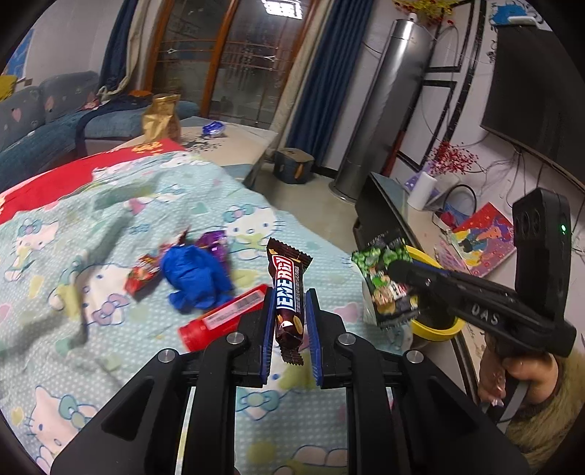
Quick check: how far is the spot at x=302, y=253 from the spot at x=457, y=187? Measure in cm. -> 128 cm
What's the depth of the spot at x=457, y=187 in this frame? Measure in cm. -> 98 cm
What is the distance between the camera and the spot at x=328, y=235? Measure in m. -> 1.43 m
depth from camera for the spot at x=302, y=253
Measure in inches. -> 6 in
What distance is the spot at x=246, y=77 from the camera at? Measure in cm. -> 187 cm
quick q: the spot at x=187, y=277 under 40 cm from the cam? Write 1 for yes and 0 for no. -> 1
